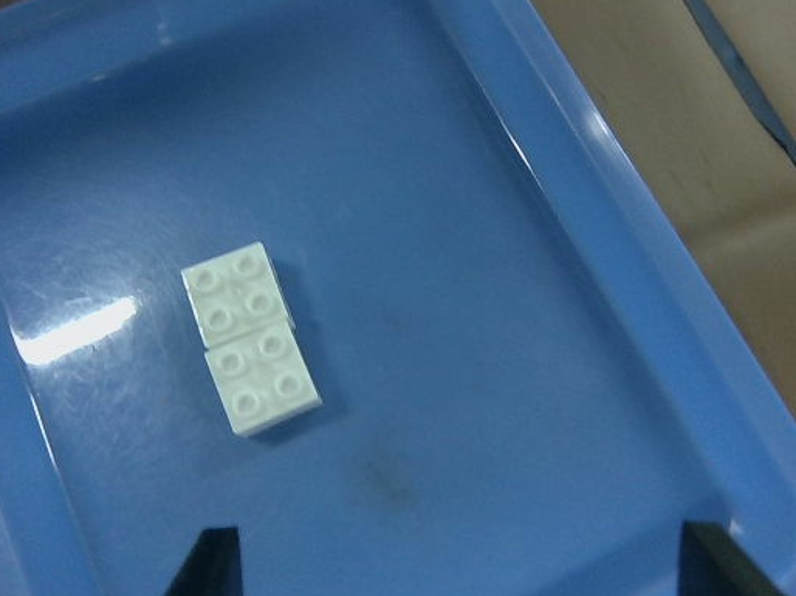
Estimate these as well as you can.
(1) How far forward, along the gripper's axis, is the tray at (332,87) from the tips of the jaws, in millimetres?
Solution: Approximately 167 mm
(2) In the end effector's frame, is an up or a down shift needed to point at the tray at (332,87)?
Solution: Up
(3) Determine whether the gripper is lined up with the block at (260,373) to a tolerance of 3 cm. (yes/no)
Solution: No
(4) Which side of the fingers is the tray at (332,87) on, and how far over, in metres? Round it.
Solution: 0.04 m left
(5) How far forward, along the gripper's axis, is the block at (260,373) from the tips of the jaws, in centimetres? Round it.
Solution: Approximately 10 cm
